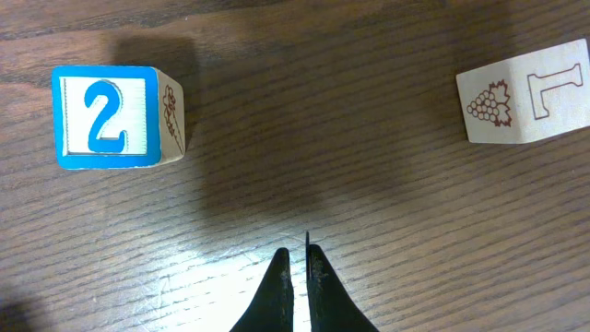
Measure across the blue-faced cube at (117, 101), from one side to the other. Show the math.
True span ≈ 2.9 cm
Edges: (117, 66), (119, 168)
Span in pixels = sqrt((119 - 117)^2 + (168 - 66)^2) = 102 px
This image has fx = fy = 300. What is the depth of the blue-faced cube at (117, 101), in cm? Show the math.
Depth = focal length * true span / span in pixels = 300 * 2.9 / 102 = 8.5 cm
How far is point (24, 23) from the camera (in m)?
0.11
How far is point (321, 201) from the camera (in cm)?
12.6
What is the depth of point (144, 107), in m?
0.09
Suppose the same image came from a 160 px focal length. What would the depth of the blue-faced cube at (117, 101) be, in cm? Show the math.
Depth = focal length * true span / span in pixels = 160 * 2.9 / 102 = 4.5 cm
